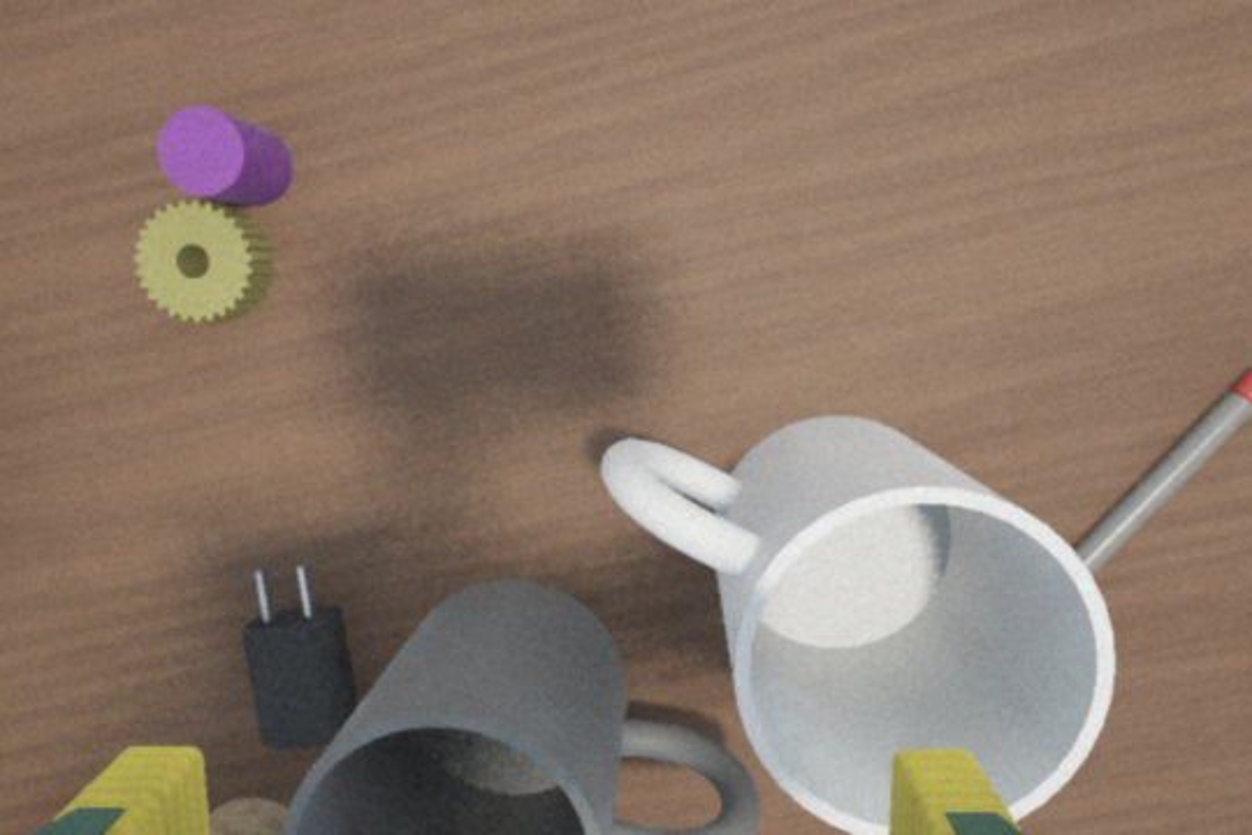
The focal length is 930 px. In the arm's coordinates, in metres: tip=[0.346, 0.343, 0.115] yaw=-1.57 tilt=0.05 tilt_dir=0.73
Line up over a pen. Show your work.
Pen: pixel (1176, 467)
Going straight down, the gripper lands at: (627, 472)
Error right in the picture ≈ 0.156 m
Error up in the picture ≈ 0.004 m
Picture right, in the arm's axes = (cos(yaw), sin(yaw)) = (cos(-1.57), sin(-1.57)) = (0.001, -1.000)
Picture up, in the arm's axes = (-sin(yaw), cos(yaw)) = (1.000, 0.001)
Move = error right × picture right + error up × picture up = 0.156 × (0.001, -1.000) + 0.004 × (1.000, 0.001) = (0.004, -0.156) m
Target = tip + move = (0.346, 0.343) + (0.004, -0.156) = (0.350, 0.187) m
Length of the move = √(0.004² + (-0.156)²) = 0.156 m
Lined up before the move (within 0.02 m)? 0.156 ≥ 0.02, so no
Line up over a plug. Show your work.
Plug: pixel (300, 666)
Going straight down, the gripper lands at: (627, 472)
Error right in the picture ≈ -0.094 m
Error up in the picture ≈ -0.055 m
Picture right, in the arm's axes = (cos(yaw), sin(yaw)) = (cos(-1.57), sin(-1.57)) = (0.001, -1.000)
Picture up, in the arm's axes = (-sin(yaw), cos(yaw)) = (1.000, 0.001)
Move = error right × picture right + error up × picture up = -0.094 × (0.001, -1.000) + (-0.055) × (1.000, 0.001) = (-0.055, 0.094) m
Target = tip + move = (0.346, 0.343) + (-0.055, 0.094) = (0.291, 0.437) m
Length of the move = √((-0.055)² + 0.094²) = 0.109 m
Lined up before the move (within 0.02 m)? 0.109 ≥ 0.02, so no
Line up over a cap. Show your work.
Cap: pixel (223, 158)
Going straight down, the gripper lands at: (627, 472)
Error right in the picture ≈ -0.102 m
Error up in the picture ≈ 0.087 m
Picture right, in the arm's axes = (cos(yaw), sin(yaw)) = (cos(-1.57), sin(-1.57)) = (0.001, -1.000)
Picture up, in the arm's axes = (-sin(yaw), cos(yaw)) = (1.000, 0.001)
Move = error right × picture right + error up × picture up = -0.102 × (0.001, -1.000) + 0.087 × (1.000, 0.001) = (0.087, 0.102) m
Target = tip + move = (0.346, 0.343) + (0.087, 0.102) = (0.433, 0.445) m
Length of the move = √(0.087² + 0.102²) = 0.134 m
Lined up before the move (within 0.02 m)? 0.134 ≥ 0.02, so no
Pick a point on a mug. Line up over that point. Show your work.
Mug: pixel (522, 696)
Going straight down, the gripper lands at: (627, 472)
Error right in the picture ≈ -0.020 m
Error up in the picture ≈ -0.037 m
Picture right, in the arm's axes = (cos(yaw), sin(yaw)) = (cos(-1.57), sin(-1.57)) = (0.001, -1.000)
Picture up, in the arm's axes = (-sin(yaw), cos(yaw)) = (1.000, 0.001)
Move = error right × picture right + error up × picture up = -0.020 × (0.001, -1.000) + (-0.037) × (1.000, 0.001) = (-0.037, 0.020) m
Target = tip + move = (0.346, 0.343) + (-0.037, 0.020) = (0.309, 0.363) m
Length of the move = √((-0.037)² + 0.020²) = 0.042 m
Lined up before the move (within 0.02 m)? 0.042 ≥ 0.02, so no
